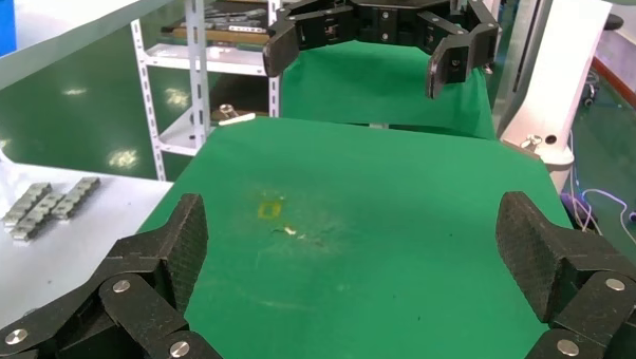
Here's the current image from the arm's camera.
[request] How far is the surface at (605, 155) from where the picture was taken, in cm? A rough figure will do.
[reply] 269 centimeters
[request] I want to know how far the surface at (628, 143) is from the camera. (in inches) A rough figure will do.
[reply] 112 inches
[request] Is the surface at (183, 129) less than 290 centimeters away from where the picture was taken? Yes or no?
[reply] yes
